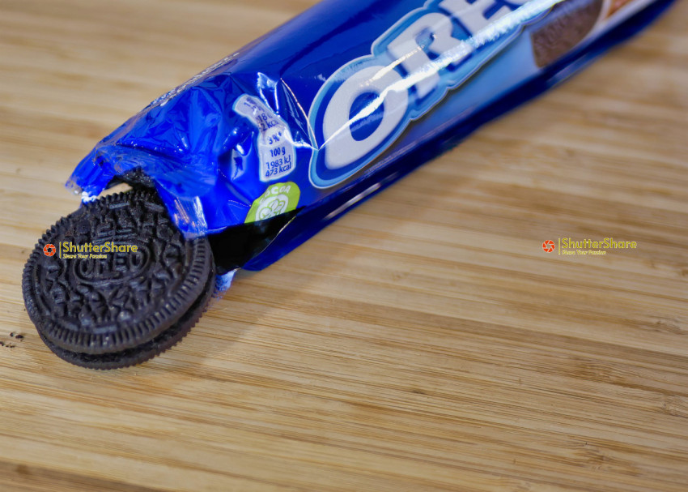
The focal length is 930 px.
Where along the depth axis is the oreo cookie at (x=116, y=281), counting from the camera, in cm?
21.0 cm.
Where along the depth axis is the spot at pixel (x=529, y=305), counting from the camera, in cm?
23.3 cm.
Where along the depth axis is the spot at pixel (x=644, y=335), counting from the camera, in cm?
22.9 cm.
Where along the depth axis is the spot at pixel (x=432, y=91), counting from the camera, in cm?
24.7 cm.
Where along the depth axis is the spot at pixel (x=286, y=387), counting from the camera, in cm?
21.7 cm.
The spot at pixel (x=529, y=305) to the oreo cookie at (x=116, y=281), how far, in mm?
101 mm.
